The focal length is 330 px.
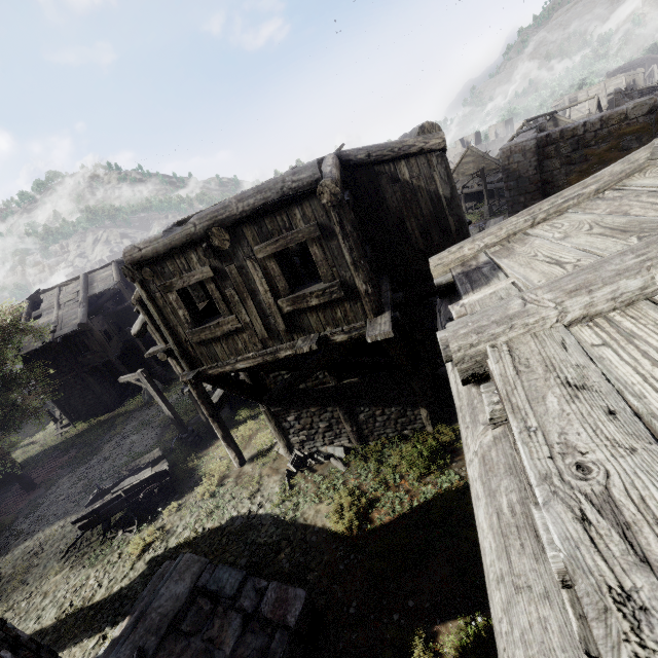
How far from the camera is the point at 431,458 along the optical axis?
884 cm

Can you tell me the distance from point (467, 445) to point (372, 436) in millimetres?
9249

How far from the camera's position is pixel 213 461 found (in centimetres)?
1364

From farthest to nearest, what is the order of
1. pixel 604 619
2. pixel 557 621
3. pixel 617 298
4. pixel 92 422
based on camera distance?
pixel 92 422 → pixel 617 298 → pixel 557 621 → pixel 604 619

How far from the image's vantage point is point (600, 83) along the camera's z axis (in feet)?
174

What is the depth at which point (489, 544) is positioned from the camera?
140 cm

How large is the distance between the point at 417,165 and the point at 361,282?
3317 millimetres

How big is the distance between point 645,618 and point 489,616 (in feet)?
21.2

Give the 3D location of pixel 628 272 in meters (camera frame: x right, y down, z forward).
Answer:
(1.56, -0.29, 1.71)

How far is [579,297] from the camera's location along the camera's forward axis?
1.79 m

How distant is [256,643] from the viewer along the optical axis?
5.64m

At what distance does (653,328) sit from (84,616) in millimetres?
13518

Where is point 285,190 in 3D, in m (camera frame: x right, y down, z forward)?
(-0.77, -2.43, 5.77)

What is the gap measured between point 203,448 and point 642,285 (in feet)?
53.0

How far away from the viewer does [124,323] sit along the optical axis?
28.3 metres

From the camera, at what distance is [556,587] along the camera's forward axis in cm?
106

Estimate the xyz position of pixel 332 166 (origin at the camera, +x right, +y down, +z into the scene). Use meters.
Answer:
(0.07, -3.18, 6.43)

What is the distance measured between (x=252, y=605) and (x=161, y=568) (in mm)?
4119

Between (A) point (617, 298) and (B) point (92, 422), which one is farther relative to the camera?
(B) point (92, 422)

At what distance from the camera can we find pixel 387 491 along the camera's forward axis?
343 inches

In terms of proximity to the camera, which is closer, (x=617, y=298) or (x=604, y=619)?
(x=604, y=619)

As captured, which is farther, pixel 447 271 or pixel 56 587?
pixel 56 587

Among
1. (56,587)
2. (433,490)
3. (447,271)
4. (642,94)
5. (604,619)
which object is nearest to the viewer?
(604,619)
